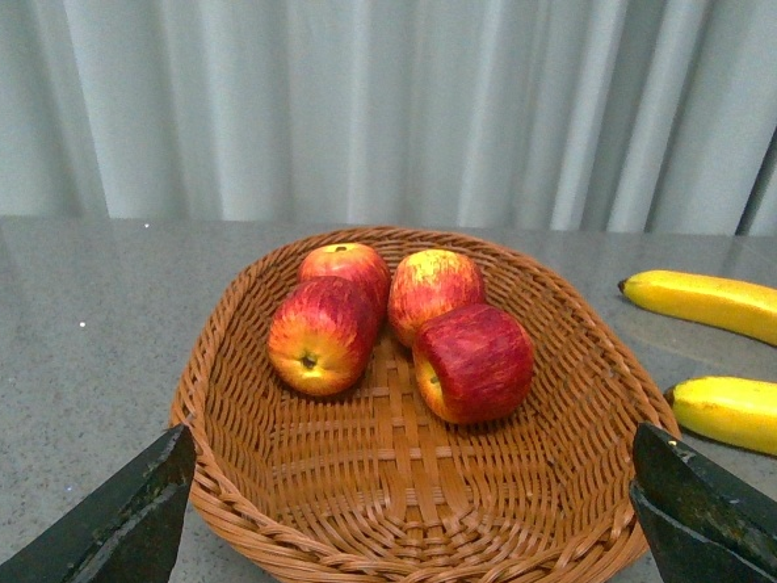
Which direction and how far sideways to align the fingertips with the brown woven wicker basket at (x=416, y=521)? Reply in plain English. The left/right displacement of the brown woven wicker basket at (x=416, y=521) relative to the tool tip is 21mm right.
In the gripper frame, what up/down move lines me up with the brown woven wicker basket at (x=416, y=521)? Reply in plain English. In the gripper's own frame, the vertical correction needed to align with the brown woven wicker basket at (x=416, y=521) is 145mm down.
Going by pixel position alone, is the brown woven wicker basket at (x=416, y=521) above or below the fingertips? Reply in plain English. In the picture, the brown woven wicker basket at (x=416, y=521) is below the fingertips.
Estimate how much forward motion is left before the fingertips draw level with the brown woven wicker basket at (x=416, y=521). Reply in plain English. Along the gripper's pointing direction, the brown woven wicker basket at (x=416, y=521) lies ahead of the fingertips by 97mm.
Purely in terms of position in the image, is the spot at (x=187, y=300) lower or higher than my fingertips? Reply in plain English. In the image, the spot at (x=187, y=300) appears higher than the fingertips.
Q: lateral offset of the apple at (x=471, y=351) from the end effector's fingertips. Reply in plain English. Measured sideways from the fingers, the position of the apple at (x=471, y=351) is 54mm right.
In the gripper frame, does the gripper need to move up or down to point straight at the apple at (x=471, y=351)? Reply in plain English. For pointing at the apple at (x=471, y=351), the required vertical shift in the gripper's frame is down.
